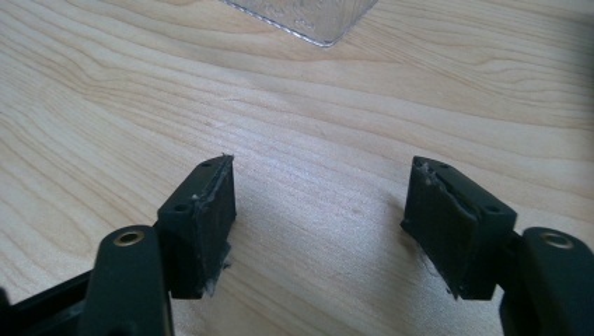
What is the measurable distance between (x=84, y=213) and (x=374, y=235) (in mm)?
102

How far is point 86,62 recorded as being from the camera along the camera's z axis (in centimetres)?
14.3

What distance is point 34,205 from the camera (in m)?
0.109

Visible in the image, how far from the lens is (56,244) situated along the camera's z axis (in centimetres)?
10.2

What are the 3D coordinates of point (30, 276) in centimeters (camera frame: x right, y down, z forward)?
(-8.6, 3.5, 9.7)

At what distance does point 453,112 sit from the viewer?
0.422 feet

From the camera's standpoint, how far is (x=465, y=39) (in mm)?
152

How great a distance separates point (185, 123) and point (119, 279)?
3.30 inches

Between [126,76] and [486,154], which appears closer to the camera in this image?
[486,154]

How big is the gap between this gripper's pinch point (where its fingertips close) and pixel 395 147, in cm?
3.5

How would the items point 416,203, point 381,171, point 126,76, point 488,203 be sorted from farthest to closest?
point 126,76
point 381,171
point 416,203
point 488,203

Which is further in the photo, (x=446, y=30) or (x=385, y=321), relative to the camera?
(x=446, y=30)

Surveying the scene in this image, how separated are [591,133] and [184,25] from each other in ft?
0.626

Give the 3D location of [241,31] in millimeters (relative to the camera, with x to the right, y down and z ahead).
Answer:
(-28, -69, 154)

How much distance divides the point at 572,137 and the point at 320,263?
11.6cm

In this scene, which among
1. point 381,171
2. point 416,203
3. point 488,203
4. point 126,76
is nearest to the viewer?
point 488,203

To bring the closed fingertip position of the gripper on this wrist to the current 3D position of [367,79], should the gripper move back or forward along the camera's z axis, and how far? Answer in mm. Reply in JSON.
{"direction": "forward", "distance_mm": 26}

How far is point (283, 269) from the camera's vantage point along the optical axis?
0.098 metres

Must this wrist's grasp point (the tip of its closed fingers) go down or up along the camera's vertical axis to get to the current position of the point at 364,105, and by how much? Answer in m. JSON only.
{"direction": "up", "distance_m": 0.033}

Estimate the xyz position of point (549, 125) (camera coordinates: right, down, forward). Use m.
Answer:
(0.106, -0.018, 0.126)

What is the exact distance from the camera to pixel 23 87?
0.446 feet

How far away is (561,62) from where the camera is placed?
0.472ft

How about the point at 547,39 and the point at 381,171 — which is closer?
the point at 381,171

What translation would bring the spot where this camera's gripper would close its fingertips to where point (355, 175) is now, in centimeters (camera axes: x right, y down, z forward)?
(1.3, -0.4, 0.2)

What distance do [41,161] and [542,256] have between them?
15.9 cm

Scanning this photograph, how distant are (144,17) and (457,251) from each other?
177 mm

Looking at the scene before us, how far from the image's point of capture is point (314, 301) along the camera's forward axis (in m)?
0.094
